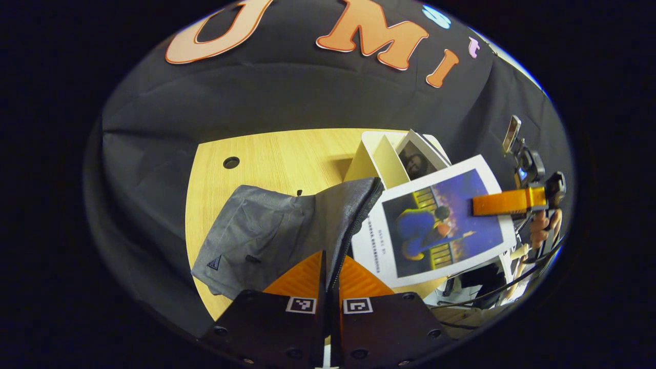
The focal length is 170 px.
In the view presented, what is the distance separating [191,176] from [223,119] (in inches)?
9.37

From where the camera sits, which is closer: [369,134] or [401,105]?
[369,134]

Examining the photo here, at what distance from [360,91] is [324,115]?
0.582 feet

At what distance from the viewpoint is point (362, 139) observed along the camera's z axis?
0.363 m

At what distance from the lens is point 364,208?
0.420 feet

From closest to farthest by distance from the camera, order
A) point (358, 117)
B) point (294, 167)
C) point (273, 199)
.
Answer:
point (273, 199) → point (294, 167) → point (358, 117)

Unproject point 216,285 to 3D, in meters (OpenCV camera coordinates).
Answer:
(-0.221, 0.221, 0.213)

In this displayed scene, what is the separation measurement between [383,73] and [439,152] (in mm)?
401

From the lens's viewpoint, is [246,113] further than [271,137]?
No

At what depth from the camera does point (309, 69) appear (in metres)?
0.366

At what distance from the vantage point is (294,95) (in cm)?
44.7

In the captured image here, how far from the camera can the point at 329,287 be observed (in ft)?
0.273

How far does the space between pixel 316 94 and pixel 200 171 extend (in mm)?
482

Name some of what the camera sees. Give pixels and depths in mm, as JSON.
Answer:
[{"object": "schoolbag", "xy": [287, 226], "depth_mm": 349}]

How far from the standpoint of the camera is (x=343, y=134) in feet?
2.200

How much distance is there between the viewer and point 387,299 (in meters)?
0.061

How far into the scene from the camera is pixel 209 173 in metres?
0.419

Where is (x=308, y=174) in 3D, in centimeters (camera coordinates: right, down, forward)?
(-5.7, -4.6, 49.8)
